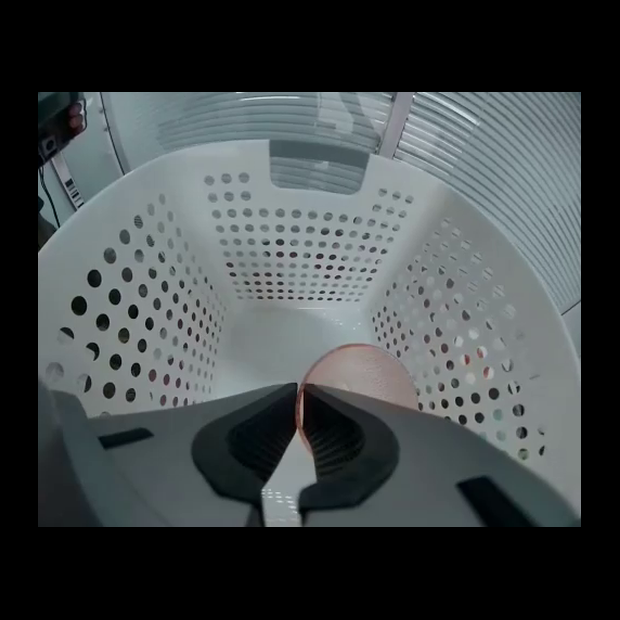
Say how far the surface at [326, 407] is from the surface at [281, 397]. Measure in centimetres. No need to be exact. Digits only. 3
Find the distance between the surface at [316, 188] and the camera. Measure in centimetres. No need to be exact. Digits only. 38
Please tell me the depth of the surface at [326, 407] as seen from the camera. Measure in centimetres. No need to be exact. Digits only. 9
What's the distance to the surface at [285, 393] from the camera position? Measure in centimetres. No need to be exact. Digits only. 10
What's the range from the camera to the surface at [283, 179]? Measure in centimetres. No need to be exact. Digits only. 37
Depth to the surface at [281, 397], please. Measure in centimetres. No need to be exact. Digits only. 9
